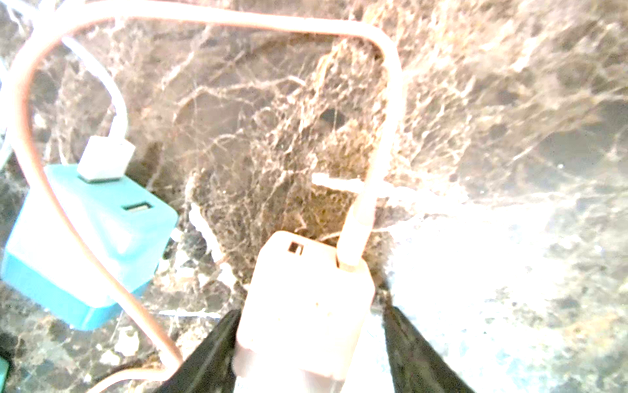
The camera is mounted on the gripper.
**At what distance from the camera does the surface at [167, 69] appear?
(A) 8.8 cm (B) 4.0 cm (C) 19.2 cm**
A

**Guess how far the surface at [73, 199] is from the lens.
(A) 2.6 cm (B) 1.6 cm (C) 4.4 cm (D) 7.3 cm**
D

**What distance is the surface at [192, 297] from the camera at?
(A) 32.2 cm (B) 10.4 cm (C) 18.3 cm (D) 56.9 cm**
B

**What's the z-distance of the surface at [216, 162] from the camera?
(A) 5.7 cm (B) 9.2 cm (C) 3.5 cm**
B

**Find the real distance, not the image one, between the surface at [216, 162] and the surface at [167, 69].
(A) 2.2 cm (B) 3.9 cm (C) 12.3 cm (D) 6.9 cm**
B

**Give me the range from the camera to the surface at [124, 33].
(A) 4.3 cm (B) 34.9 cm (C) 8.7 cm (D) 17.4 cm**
C

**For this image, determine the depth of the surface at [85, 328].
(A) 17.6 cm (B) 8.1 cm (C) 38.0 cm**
B

